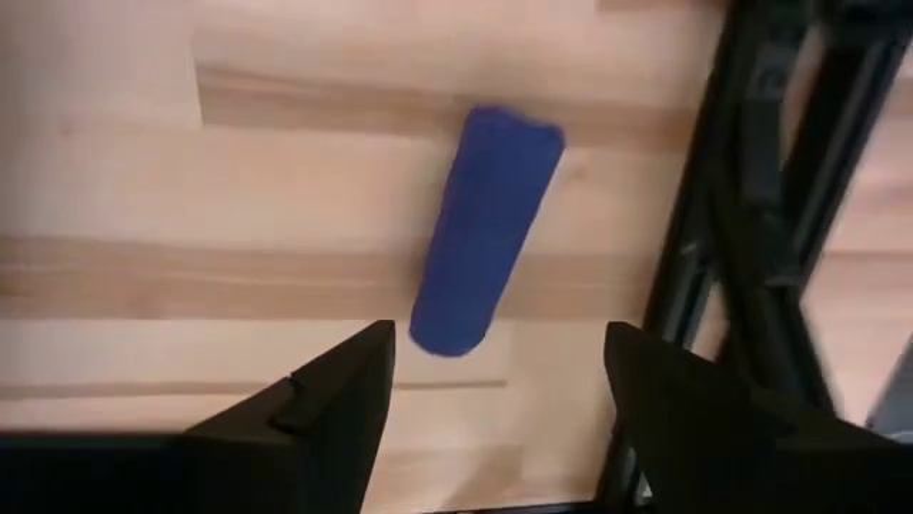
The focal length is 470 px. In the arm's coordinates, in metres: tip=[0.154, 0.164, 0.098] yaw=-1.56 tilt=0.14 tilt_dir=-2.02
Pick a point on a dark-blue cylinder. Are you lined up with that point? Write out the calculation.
Dark-blue cylinder: pixel (485, 227)
Going straight down, the gripper lands at: (456, 218)
Offset right in the picture ≈ 0.012 m
Offset up in the picture ≈ -0.003 m
Picture right, in the arm's axes = (cos(yaw), sin(yaw)) = (cos(-1.56), sin(-1.56)) = (0.011, -1.000)
Picture up, in the arm's axes = (-sin(yaw), cos(yaw)) = (1.000, 0.011)
Move = offset right × picture right + offset up × picture up = 0.012 × (0.011, -1.000) + (-0.003) × (1.000, 0.011) = (-0.003, -0.012) m
Goal = tip + move = (0.154, 0.164) + (-0.003, -0.012) = (0.151, 0.152) m
Distance to move = √((-0.003)² + (-0.012)²) = 0.012 m
Lined up (within 0.02 m)? 0.012 < 0.02, so yes
